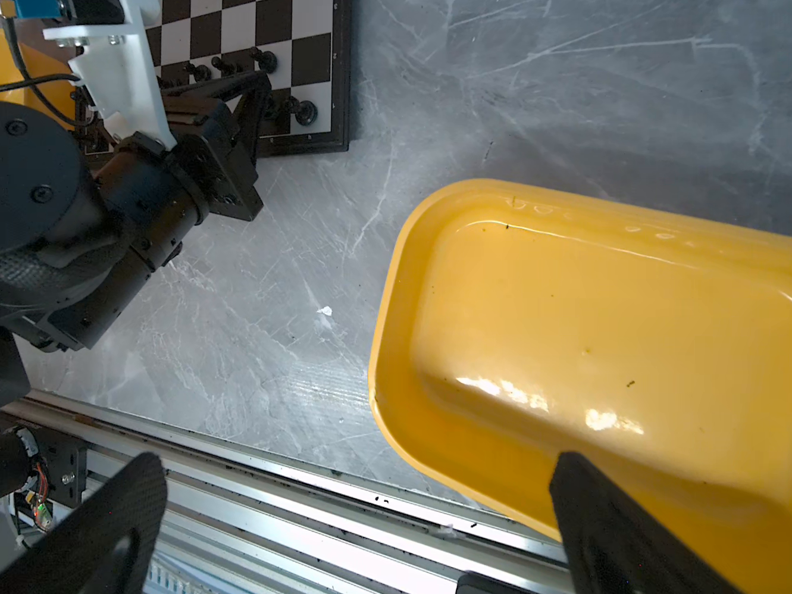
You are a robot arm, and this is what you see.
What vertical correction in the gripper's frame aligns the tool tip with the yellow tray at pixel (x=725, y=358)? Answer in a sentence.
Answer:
The up/down offset of the yellow tray at pixel (x=725, y=358) from the tool axis, in gripper coordinates, is 7.1 centimetres down.
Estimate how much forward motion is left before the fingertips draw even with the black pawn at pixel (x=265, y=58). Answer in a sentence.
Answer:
Depth-wise, along the approach, the black pawn at pixel (x=265, y=58) lies in front of the fingers by 29.5 centimetres.
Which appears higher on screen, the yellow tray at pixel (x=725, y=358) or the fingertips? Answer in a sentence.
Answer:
The yellow tray at pixel (x=725, y=358) is higher in the picture.
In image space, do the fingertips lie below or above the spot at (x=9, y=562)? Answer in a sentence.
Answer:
The fingertips appear above the spot at (x=9, y=562) in the frame.
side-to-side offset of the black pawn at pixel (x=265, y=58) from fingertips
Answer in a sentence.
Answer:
The side-to-side move that centers the gripper on the black pawn at pixel (x=265, y=58) is 7.1 centimetres left.
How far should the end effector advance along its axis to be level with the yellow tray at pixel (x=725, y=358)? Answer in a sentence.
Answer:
The forward offset of the yellow tray at pixel (x=725, y=358) from the gripper's fingertips along the tool axis is 11.4 centimetres.
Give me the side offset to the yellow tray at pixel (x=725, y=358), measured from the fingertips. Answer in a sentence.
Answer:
Relative to the jaws, the side-to-side position of the yellow tray at pixel (x=725, y=358) is 21.4 centimetres right.
